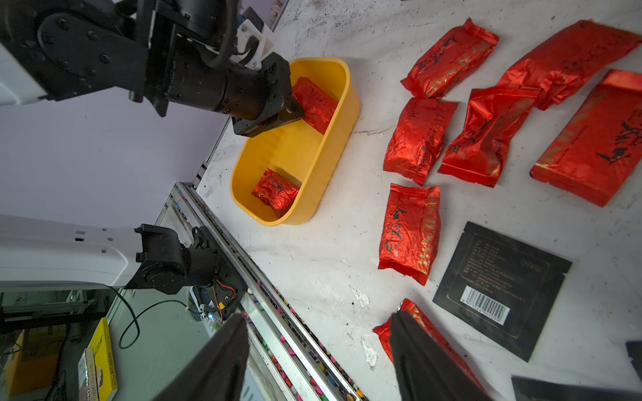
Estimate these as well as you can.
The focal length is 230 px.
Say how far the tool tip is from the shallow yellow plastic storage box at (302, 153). approximately 324 mm
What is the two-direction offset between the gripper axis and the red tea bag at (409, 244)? 98 mm right / 65 mm down
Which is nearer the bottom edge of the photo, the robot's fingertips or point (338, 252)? the robot's fingertips
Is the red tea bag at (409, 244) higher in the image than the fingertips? yes
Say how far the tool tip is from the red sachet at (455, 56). approximately 314 mm
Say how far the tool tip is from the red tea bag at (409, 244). approximately 179 mm
